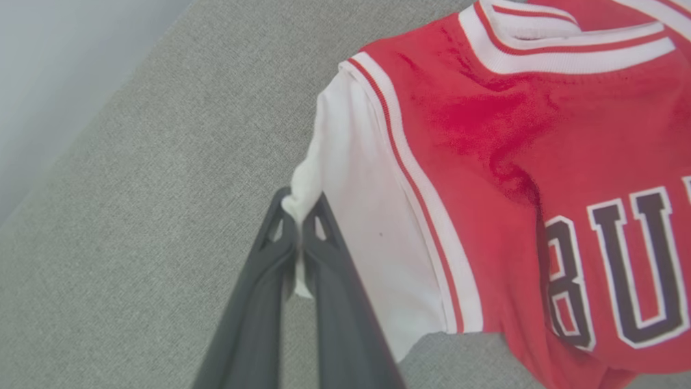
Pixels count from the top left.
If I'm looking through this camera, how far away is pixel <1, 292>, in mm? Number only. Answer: 230
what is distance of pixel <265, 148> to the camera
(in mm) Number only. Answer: 217
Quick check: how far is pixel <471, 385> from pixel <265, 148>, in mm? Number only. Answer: 185
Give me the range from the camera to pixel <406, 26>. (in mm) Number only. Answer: 217
